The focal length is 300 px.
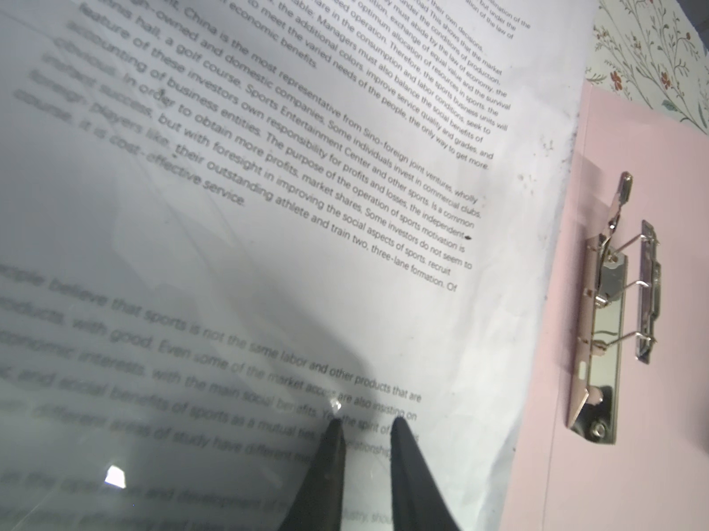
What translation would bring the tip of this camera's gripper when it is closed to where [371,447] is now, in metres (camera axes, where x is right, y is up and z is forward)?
(0.003, -0.007, 0.007)

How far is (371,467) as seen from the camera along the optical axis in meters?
0.100

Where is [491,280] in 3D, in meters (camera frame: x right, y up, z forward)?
(0.059, -0.006, 0.126)

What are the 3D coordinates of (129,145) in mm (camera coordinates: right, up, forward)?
(-62, 31, 85)

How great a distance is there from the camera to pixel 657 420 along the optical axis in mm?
146

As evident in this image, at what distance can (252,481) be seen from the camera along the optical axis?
8.7 cm

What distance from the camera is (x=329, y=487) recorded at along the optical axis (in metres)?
0.068

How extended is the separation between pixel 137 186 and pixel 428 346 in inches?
4.13

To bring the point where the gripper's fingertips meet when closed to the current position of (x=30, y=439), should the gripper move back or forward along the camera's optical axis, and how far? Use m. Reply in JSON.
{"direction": "back", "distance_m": 0.022}

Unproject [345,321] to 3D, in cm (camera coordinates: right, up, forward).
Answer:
(-0.3, -1.8, 10.3)

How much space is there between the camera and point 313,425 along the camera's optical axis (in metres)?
0.095

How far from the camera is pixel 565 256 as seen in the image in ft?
0.485

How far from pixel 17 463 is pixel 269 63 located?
0.121 metres

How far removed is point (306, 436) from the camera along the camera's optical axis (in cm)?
9.4

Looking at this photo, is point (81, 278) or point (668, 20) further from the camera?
point (668, 20)

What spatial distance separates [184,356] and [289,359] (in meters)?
0.029

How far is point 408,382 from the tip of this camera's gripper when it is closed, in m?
0.025

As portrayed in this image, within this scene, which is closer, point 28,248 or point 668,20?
point 28,248

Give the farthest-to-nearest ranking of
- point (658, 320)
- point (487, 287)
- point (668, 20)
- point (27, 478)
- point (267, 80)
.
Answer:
point (668, 20) → point (658, 320) → point (487, 287) → point (267, 80) → point (27, 478)

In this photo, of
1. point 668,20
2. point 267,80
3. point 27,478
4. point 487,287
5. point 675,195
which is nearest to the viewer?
point 27,478

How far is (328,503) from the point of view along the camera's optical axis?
64mm

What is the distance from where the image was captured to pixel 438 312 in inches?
4.54

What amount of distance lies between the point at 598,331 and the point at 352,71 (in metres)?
0.158

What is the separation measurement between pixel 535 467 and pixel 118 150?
0.185m

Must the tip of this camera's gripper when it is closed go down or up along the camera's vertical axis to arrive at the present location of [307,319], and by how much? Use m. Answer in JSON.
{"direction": "up", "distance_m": 0.034}

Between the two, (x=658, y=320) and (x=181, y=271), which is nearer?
(x=181, y=271)

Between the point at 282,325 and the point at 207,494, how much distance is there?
0.046m
